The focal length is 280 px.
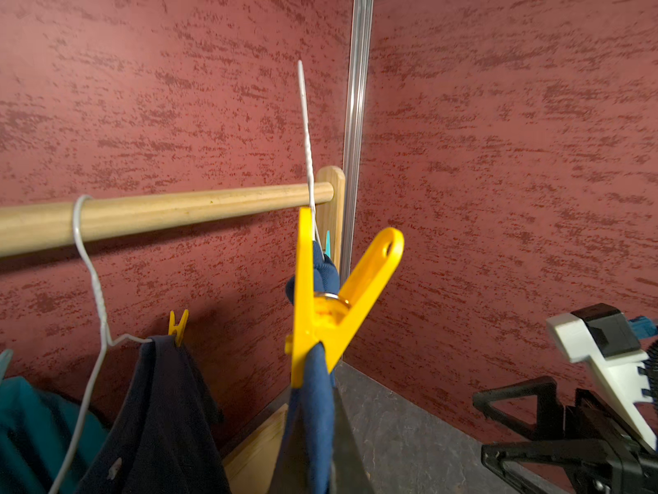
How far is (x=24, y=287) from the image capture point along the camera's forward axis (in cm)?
29.6

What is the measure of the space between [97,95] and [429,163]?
61.2cm

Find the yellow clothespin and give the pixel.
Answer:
[329, 308]

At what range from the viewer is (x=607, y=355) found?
221 mm

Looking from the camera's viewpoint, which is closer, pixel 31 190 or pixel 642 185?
pixel 31 190

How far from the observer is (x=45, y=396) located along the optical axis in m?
0.311

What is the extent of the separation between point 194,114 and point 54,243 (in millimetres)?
288

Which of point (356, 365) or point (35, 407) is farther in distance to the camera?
point (356, 365)

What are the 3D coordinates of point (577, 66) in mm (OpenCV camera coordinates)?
(422, -287, 485)

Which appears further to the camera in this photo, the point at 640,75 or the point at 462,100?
the point at 462,100

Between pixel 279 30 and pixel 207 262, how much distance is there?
408 millimetres

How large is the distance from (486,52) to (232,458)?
90.1cm

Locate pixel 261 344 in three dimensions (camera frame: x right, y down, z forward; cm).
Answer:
(-15.9, 21.3, 64.5)

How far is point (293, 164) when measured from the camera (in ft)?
1.965

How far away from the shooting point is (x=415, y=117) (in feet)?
2.147

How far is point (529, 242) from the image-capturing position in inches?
22.79

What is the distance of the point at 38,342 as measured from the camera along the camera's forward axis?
31.7 cm

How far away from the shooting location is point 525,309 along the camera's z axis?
610 millimetres
